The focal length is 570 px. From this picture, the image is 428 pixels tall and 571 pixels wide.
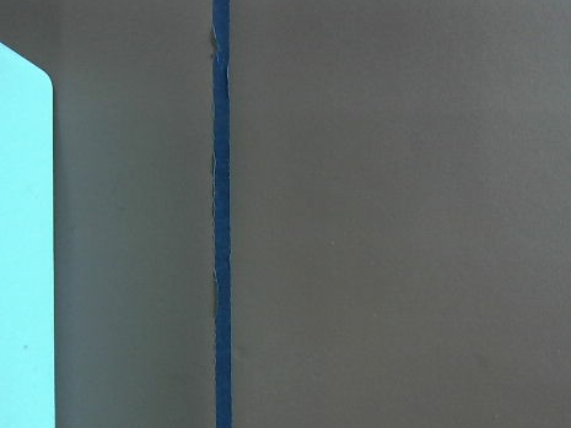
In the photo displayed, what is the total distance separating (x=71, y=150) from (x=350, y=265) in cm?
18.8

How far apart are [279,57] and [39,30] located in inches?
5.89

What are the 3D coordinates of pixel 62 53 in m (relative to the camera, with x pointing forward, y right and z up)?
(0.351, -0.139, 0.100)

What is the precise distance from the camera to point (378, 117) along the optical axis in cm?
34.6

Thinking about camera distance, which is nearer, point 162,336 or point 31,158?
point 31,158

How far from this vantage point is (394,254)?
35.1 centimetres

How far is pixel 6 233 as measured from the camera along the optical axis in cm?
28.6

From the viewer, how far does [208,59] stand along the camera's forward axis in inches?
13.71

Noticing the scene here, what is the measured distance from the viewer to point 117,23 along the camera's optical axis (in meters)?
0.349

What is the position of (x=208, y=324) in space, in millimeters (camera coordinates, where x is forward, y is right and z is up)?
(357, -48, -69)

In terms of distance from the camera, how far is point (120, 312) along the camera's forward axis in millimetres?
358

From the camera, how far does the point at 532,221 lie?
347mm

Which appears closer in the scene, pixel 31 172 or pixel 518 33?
pixel 31 172

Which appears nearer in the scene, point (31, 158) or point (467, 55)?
point (31, 158)

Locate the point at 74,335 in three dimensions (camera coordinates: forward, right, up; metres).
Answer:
(0.360, -0.133, -0.077)

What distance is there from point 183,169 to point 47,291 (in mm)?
110

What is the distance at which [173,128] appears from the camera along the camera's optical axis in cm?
35.1

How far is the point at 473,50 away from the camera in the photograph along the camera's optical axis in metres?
0.342

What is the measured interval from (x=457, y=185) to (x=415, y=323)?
89 millimetres

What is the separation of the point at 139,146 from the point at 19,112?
0.241 ft
